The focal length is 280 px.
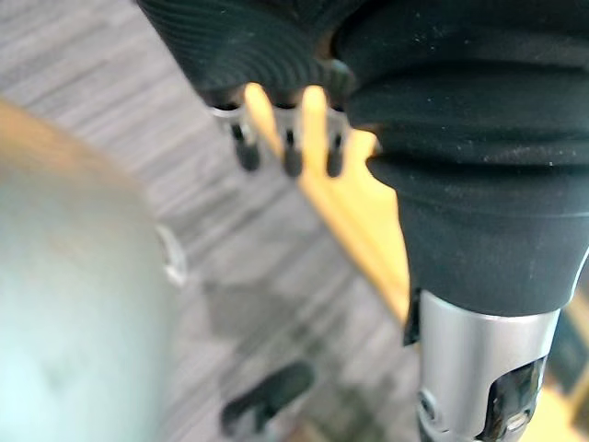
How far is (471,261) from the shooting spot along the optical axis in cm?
6.2

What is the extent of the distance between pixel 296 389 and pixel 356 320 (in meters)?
0.187

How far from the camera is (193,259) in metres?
0.538

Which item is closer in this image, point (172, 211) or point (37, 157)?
point (37, 157)

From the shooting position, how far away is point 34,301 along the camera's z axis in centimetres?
10.1

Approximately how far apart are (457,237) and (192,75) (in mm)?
93

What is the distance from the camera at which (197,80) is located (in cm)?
9.6

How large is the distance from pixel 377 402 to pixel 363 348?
12.0 centimetres

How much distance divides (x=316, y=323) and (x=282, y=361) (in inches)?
3.96

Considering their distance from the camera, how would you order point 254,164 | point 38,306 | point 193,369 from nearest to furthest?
point 38,306 → point 254,164 → point 193,369

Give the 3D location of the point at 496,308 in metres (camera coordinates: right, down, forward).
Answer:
(0.044, 0.018, 0.064)

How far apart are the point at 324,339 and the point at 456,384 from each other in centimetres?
54.7

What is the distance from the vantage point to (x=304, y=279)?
0.596m

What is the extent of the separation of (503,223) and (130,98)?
2.145 feet

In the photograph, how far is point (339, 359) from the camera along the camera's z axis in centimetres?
59.5

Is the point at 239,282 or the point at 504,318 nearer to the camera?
the point at 504,318

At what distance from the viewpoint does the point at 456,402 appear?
0.082 metres

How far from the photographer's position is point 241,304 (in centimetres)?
55.4

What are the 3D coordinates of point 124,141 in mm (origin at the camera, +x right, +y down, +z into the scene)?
(-335, -163, 524)

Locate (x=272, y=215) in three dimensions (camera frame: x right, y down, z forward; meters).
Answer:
(-0.065, -0.027, 0.593)

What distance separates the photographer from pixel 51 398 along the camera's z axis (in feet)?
0.341

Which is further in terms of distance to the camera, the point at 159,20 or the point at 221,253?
the point at 221,253

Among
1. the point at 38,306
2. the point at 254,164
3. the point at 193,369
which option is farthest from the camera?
the point at 193,369
